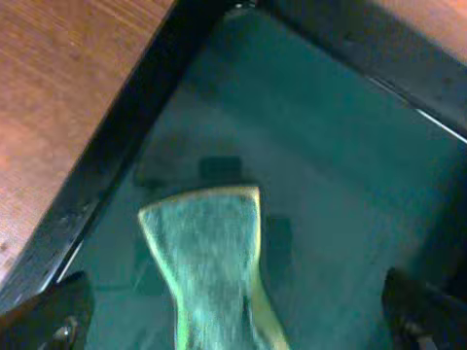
Query: In this image, how far are the gripper's fingertips from the sponge near (205,254)? (in cm)
Result: 3.8
